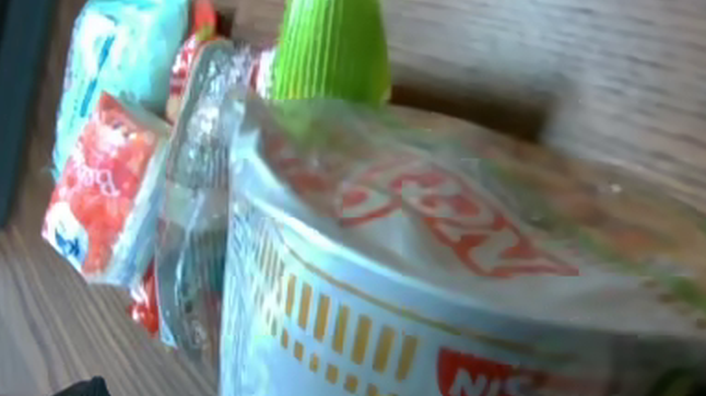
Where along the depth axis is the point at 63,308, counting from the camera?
approx. 402 millimetres
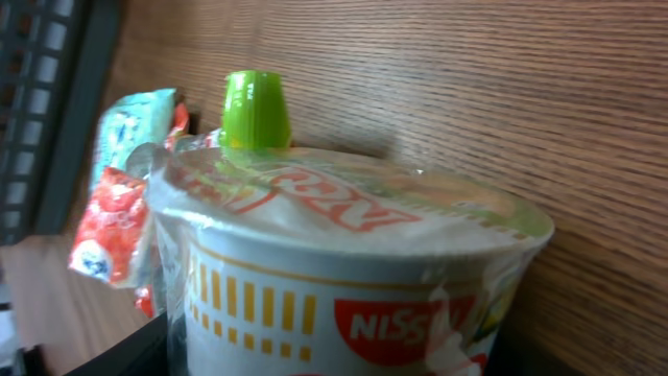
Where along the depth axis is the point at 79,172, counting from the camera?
approx. 409 millimetres
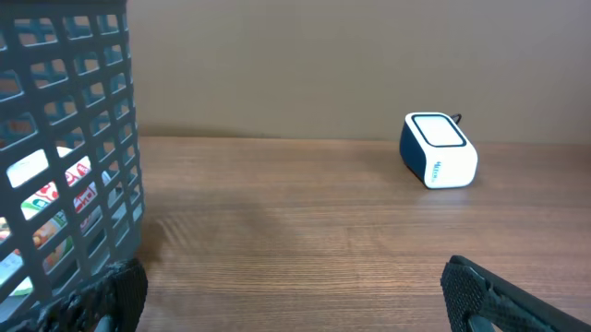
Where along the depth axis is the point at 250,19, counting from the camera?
approx. 523 millimetres
